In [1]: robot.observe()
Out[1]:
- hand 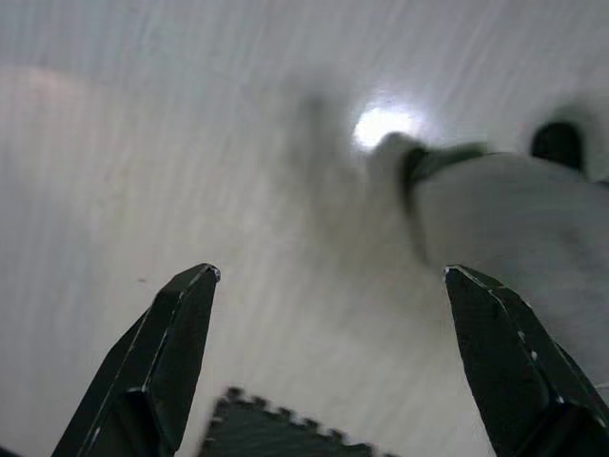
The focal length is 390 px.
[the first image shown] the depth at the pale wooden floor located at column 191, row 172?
approx. 24.2 inches
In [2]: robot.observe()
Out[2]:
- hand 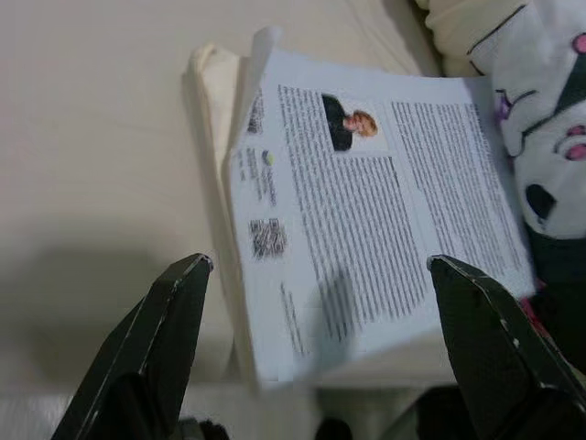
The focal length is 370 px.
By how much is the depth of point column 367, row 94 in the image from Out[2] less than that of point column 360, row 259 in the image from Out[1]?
15.6 inches
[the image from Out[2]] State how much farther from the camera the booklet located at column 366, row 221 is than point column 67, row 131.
approx. 1.4 inches
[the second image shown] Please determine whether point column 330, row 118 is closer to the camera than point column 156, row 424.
no
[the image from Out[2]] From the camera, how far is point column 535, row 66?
approx. 8.5 inches
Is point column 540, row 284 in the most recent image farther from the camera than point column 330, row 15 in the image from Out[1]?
no
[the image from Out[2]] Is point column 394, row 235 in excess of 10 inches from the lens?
no
